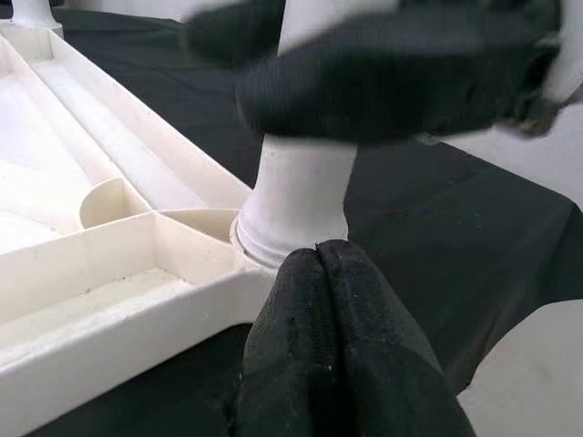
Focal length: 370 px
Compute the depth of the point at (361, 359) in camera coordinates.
about 5.9 cm

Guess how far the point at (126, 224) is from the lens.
about 17.1 cm

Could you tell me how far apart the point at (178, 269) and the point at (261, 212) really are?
about 5.7 cm

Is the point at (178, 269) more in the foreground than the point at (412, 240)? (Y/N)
Y

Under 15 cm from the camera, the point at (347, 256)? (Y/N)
Y

